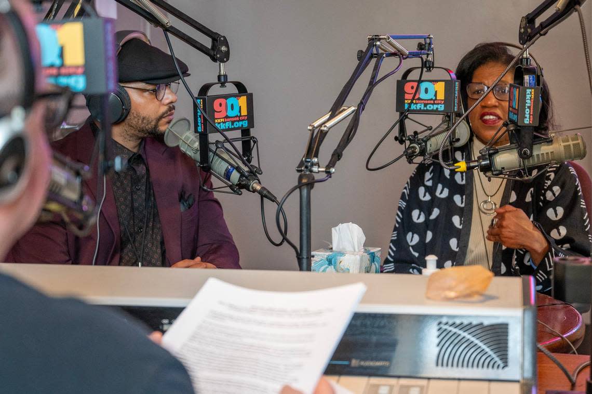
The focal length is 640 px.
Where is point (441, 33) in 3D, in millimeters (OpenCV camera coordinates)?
(679, -763, 2988)

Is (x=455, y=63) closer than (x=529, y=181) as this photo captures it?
No

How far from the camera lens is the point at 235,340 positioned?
0.74 m

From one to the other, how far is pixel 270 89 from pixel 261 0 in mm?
449

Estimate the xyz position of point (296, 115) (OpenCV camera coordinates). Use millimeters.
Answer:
(1, -413, 3260)

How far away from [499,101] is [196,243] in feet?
3.65

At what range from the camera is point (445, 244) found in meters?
2.21

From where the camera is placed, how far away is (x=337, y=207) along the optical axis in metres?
3.26

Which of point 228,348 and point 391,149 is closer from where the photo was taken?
point 228,348

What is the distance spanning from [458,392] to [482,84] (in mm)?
1553

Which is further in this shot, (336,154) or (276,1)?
(276,1)

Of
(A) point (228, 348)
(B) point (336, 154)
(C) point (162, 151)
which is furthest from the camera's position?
(C) point (162, 151)

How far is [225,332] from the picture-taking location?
0.76 metres

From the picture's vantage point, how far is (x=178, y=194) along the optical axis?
2053 mm

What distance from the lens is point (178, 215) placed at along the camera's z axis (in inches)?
79.2

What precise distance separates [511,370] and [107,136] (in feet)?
1.92

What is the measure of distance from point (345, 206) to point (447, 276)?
2.40m

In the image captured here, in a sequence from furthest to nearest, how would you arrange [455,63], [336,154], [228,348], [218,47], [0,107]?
[455,63] > [218,47] > [336,154] > [228,348] > [0,107]

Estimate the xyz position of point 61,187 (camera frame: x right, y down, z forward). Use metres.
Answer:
(-0.24, -0.01, 0.64)

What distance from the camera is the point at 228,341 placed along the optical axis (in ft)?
2.45

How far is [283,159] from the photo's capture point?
330cm

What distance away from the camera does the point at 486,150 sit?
149 centimetres

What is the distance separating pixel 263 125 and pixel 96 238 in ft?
5.17
